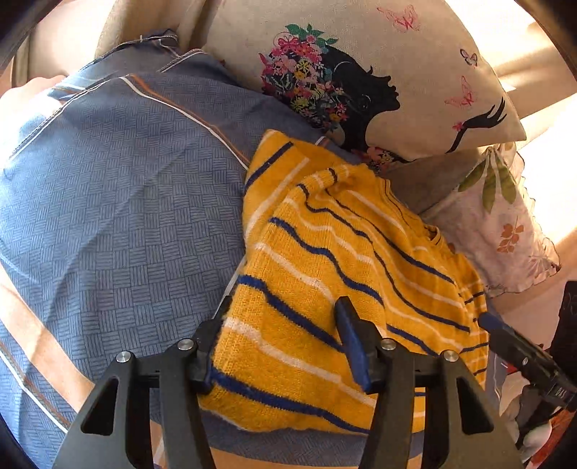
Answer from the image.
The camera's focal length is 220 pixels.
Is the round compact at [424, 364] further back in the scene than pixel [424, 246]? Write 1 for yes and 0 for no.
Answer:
Not in frame.
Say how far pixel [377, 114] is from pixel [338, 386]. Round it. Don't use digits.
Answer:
Ten inches.
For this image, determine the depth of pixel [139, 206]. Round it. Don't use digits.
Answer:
Five inches.
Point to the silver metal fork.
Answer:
No silver metal fork in view.
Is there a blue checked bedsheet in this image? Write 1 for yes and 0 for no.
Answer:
1
